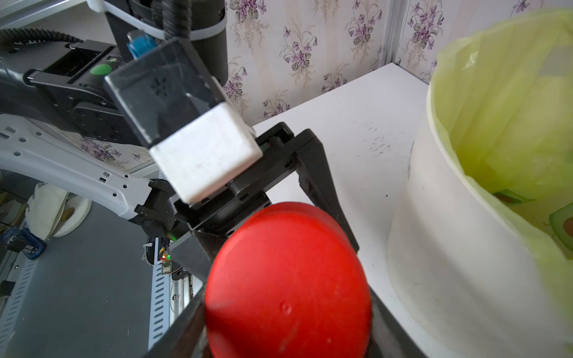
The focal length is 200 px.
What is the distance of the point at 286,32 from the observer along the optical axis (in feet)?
1.860

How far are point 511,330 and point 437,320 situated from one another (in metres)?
0.126

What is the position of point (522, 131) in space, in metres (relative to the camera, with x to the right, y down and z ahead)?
(0.267, -0.049, 0.229)

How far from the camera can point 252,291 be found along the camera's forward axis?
0.248ft

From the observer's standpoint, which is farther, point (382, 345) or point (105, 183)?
point (105, 183)

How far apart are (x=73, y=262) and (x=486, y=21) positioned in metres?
1.118

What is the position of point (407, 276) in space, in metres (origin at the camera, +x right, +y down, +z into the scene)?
(0.149, 0.115, 0.251)

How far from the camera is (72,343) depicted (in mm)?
399

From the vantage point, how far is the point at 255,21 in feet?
1.717

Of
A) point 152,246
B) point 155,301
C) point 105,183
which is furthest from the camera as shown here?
point 152,246

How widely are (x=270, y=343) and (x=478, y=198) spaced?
0.117 meters

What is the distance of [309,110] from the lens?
0.643 metres

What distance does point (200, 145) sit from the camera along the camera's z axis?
0.220 ft

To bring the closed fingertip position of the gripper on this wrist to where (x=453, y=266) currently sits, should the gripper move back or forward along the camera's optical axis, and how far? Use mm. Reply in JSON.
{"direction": "forward", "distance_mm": 49}

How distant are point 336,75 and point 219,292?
2.503 ft

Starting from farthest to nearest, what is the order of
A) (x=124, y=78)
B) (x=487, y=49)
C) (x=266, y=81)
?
(x=266, y=81), (x=487, y=49), (x=124, y=78)

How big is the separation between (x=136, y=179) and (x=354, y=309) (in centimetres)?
40.3

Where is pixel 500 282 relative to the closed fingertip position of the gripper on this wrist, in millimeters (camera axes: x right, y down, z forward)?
(113, 2, 12)

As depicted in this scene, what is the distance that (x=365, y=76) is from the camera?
0.683m

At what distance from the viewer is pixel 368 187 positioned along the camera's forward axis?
0.453m

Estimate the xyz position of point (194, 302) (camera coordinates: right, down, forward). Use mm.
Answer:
(-37, 46, 79)

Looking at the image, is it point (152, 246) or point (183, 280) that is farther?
point (152, 246)

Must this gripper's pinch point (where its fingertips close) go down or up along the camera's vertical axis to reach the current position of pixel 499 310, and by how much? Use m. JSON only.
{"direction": "down", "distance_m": 0.023}

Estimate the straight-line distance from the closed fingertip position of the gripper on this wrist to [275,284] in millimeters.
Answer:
23

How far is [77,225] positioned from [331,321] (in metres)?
0.786

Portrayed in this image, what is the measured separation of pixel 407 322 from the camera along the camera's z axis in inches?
12.28

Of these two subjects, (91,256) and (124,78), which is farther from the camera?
(91,256)
